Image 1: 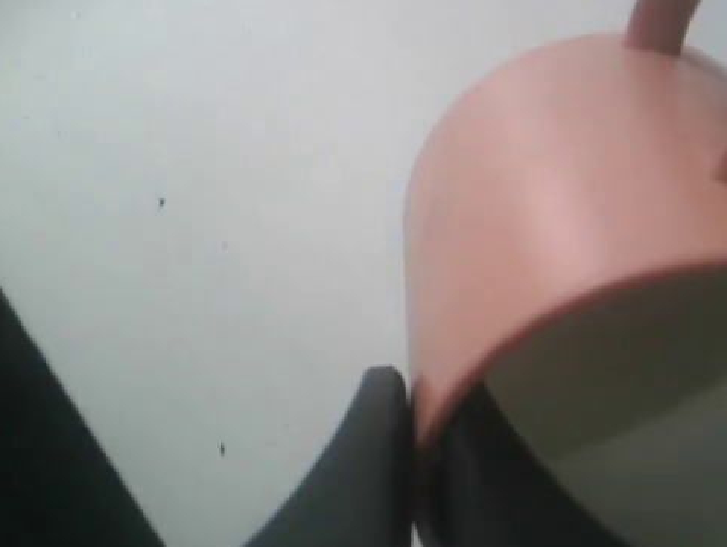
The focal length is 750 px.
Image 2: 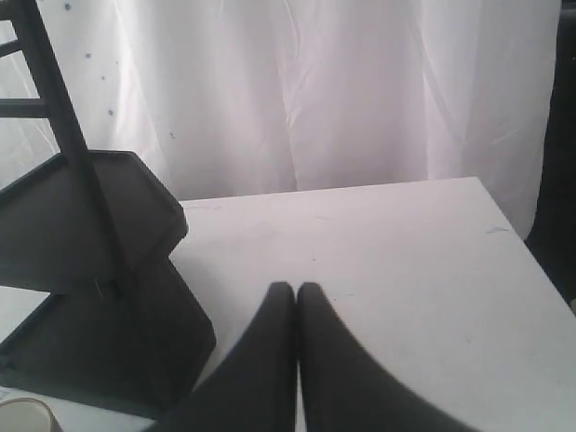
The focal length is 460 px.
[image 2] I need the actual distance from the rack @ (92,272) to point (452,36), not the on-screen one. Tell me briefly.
Close to 22.8 inches.
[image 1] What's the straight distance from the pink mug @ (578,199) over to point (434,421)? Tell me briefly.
Best guess: 1.4 inches.
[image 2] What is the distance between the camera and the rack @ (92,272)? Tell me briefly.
14.5 inches, roughly.
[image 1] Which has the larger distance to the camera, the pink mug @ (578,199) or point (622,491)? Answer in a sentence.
Point (622,491) is deeper.
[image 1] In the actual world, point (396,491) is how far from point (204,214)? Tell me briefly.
~8.1 inches
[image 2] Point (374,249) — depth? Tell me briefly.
Depth: 25.2 inches.
